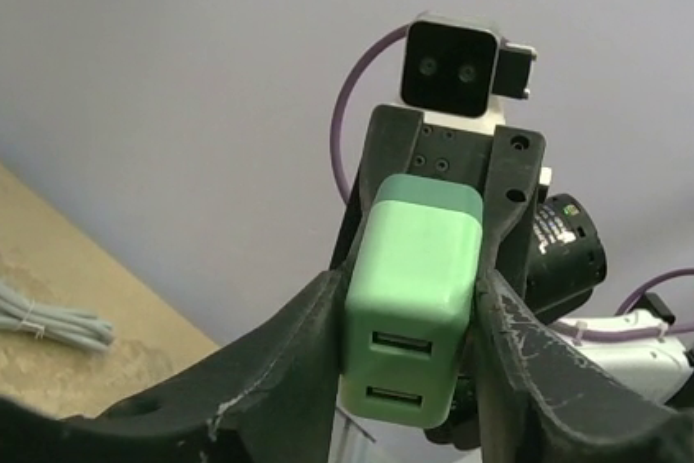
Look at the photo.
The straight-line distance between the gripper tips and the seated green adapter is 2.1 cm.
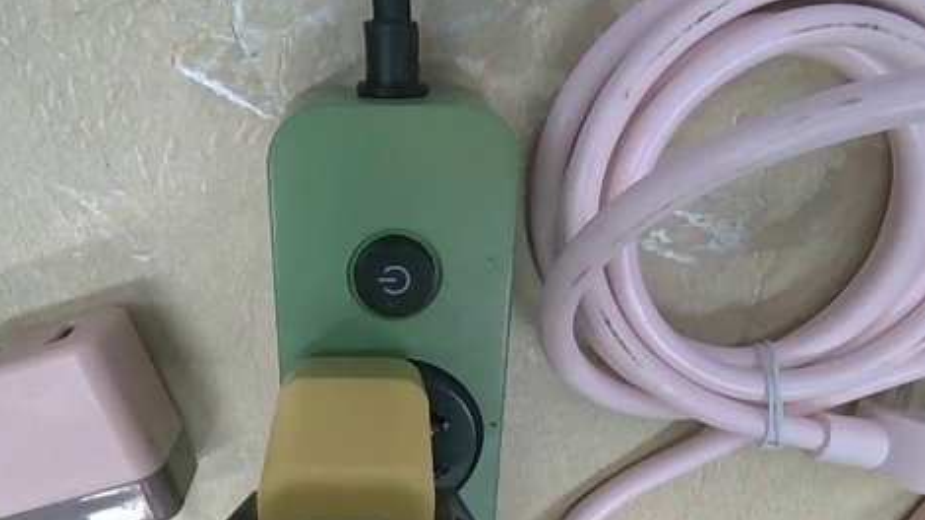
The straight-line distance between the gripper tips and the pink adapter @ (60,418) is 6.3 cm.
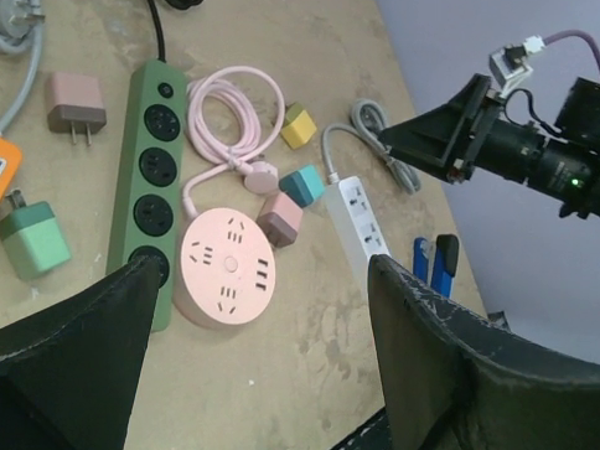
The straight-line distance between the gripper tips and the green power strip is 27.3 cm.
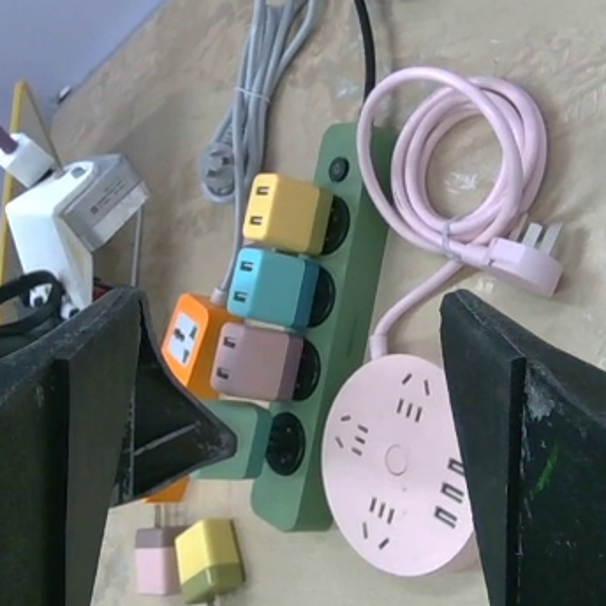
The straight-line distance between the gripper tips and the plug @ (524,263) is 19.8 cm.
